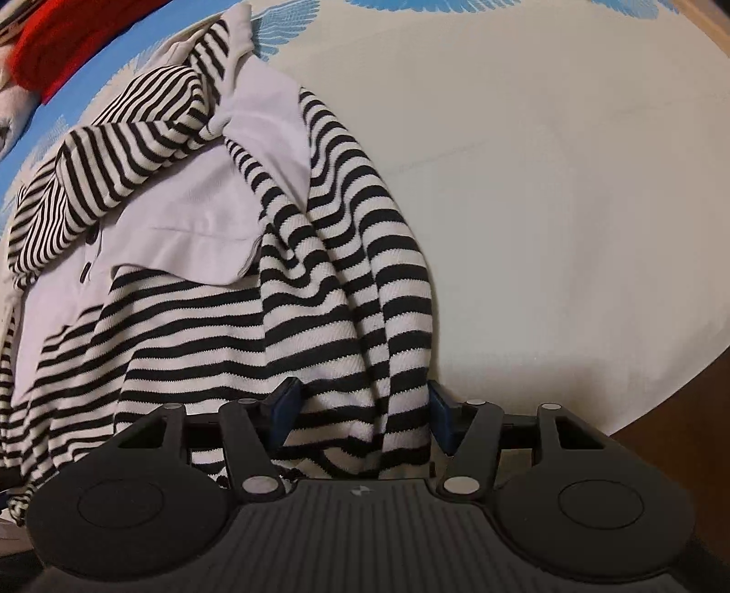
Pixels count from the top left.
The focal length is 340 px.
**Now find how far the striped garment located at [319, 273] is from the point at [465, 230].
1. 9 cm 2. 2 cm 3. 19 cm 4. 4 cm**
1

**What depth would a depth sensor at the camera report for the striped garment located at [319, 273]?
1. 17 cm 2. 32 cm 3. 59 cm**
1

**Say the depth of the point at [520, 83].
1. 45 cm 2. 21 cm 3. 213 cm 4. 98 cm**
2

**What distance separates the point at [535, 125] from the point at [274, 148]?
1. 32 cm 2. 19 cm**
2

**Say how much deeper the point at [535, 125] sits than the point at [408, 283].
1. 3 cm 2. 2 cm**
1

**What is the distance between the camera and the point at [491, 215]?
1. 13 cm 2. 19 cm**
2

**Which is closer to where the photo was taken from, the point at [529, 408] or the point at [274, 148]?
1. the point at [274, 148] 2. the point at [529, 408]**
2

